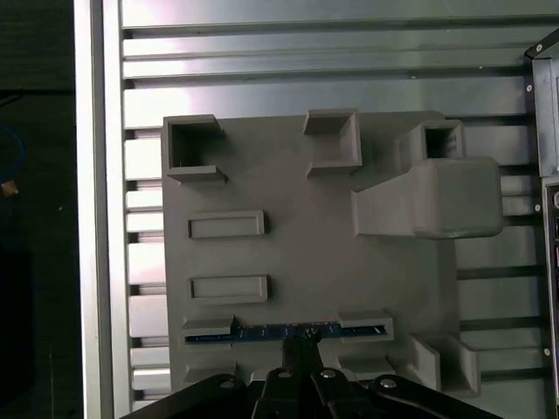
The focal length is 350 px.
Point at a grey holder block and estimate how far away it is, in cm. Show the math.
Location: (447, 198)
Opposite edges: (426, 160), (428, 237)
Apparent size = sqrt((428 - 426)^2 + (237 - 160)^2) = 77 px
Physical size ≈ 2.8 cm
Distance = focal length * physical size / apparent size = 350 * 2.8 / 77 = 12.7 cm
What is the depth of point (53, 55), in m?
1.08
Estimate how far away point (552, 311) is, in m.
0.25
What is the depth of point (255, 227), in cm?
24.6
